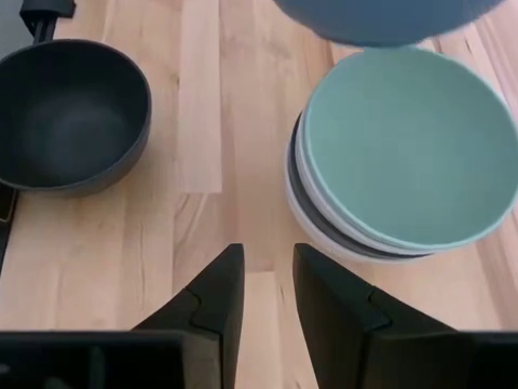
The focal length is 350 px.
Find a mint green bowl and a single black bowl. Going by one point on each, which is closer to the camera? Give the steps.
Mint green bowl: pixel (410, 146), depth ≈ 27.5 cm
Single black bowl: pixel (57, 112), depth ≈ 33.6 cm
Comparison: 27.5 < 33.6
Closer: mint green bowl
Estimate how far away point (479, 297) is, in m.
0.321
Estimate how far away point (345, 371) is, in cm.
7.0
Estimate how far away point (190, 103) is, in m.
0.382
